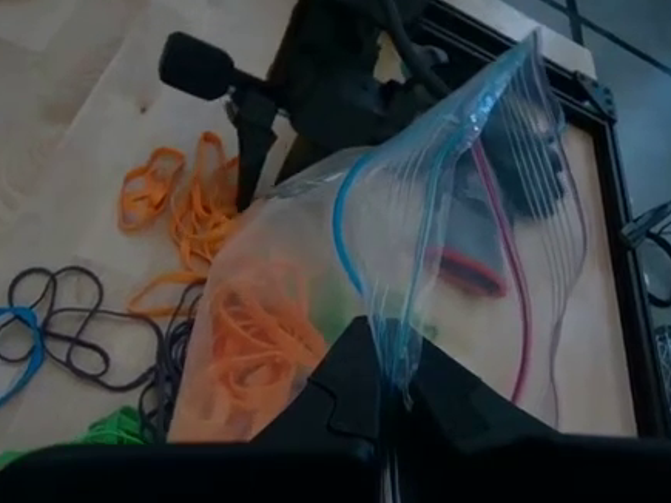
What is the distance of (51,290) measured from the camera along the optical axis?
29.6 cm

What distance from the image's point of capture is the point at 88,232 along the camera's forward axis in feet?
1.053

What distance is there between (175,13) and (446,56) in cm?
25.9

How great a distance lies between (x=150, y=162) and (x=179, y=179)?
0.078 ft

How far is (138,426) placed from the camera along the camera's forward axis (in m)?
0.276

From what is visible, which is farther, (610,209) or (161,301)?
(610,209)

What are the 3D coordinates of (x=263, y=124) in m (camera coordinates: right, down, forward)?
(-0.046, -0.081, 0.319)

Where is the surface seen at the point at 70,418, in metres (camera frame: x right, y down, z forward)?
(-0.145, 0.091, 0.269)

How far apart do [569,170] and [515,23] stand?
27.2 cm

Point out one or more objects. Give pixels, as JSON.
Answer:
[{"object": "blue zip strip", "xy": [338, 222]}]

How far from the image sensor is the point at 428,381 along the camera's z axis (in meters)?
0.074

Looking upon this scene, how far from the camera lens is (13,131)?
33.2 cm

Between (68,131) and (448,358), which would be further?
(68,131)

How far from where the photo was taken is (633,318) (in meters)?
0.492

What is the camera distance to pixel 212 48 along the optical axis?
300 millimetres

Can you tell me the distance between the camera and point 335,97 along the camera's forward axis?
272 mm

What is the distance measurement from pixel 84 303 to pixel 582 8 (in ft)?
11.045

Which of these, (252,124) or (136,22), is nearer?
(252,124)
